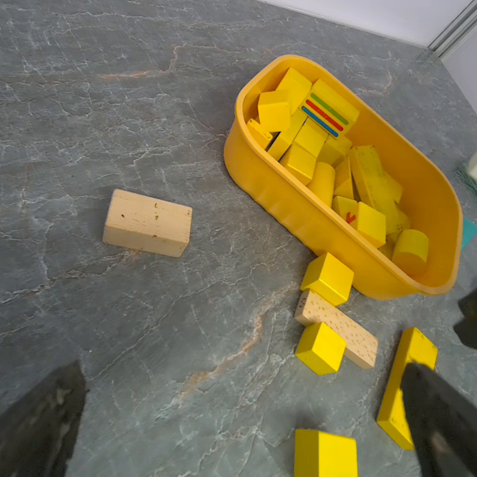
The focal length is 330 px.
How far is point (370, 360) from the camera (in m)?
0.27
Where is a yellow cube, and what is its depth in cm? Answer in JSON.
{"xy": [327, 278], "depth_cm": 27.4}
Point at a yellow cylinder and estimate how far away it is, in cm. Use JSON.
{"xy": [324, 173], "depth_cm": 33.9}
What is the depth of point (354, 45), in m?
0.57
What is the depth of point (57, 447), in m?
0.09
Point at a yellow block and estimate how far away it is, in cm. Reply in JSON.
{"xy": [324, 453], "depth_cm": 21.0}
